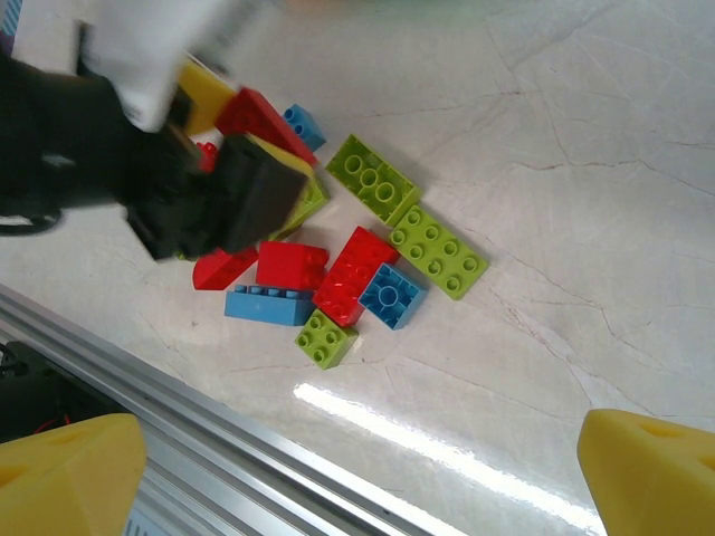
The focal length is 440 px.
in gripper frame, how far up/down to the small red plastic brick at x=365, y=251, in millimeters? 49 mm down
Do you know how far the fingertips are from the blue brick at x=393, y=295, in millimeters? 204 mm
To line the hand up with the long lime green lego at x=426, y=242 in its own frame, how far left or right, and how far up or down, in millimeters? 46 mm right / 39 mm down
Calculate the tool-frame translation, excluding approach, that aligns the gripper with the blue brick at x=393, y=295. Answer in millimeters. 25 mm right / 73 mm down
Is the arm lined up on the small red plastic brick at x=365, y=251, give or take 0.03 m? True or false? False
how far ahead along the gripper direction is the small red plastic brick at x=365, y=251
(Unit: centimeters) 20.5 cm
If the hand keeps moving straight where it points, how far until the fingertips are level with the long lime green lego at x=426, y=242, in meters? 0.200 m
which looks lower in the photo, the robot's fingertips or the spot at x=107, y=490 The spot at x=107, y=490
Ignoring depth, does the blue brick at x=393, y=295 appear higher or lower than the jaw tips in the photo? Higher
